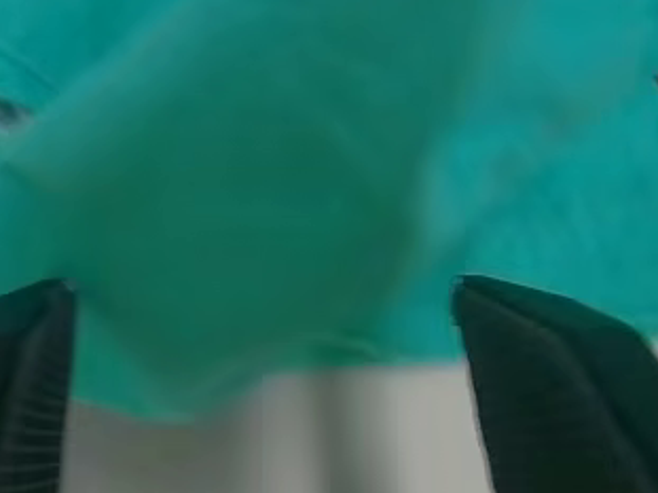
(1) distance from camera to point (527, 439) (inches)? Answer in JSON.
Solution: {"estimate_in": 3.5}
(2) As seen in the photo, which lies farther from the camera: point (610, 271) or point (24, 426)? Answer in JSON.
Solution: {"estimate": "point (610, 271)"}
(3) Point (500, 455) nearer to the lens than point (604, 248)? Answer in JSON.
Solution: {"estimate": true}
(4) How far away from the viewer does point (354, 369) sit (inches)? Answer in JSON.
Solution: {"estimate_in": 5.5}
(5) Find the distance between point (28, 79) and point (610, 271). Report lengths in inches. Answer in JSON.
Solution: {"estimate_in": 4.3}
